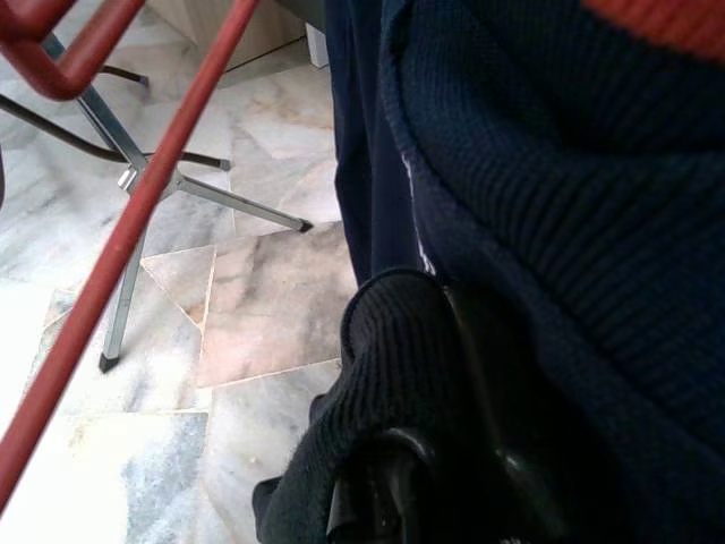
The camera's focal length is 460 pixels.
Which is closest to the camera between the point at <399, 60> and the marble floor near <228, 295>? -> the point at <399, 60>
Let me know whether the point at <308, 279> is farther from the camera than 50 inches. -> nope
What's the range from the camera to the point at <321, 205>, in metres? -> 1.004 metres
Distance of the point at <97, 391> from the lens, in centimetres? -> 79.0 centimetres
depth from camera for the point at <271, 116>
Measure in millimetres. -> 1187 millimetres
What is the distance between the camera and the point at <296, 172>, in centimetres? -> 106.7 centimetres
